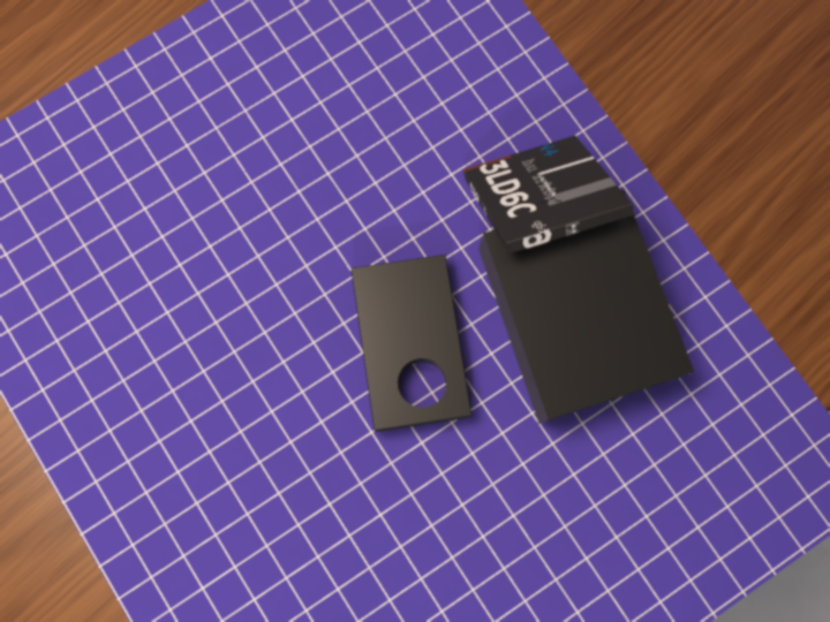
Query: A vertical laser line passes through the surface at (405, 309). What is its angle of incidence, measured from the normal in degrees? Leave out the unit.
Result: 0
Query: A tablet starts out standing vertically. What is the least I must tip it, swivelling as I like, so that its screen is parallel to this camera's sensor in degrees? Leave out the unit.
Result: 79
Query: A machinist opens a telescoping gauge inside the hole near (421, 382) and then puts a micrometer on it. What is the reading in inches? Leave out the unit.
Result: 1.0
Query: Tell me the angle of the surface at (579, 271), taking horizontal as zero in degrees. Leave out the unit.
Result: 0
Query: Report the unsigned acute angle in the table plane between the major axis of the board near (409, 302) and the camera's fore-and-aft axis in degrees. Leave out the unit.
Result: 10
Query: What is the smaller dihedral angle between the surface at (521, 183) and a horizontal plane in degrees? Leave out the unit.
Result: 39
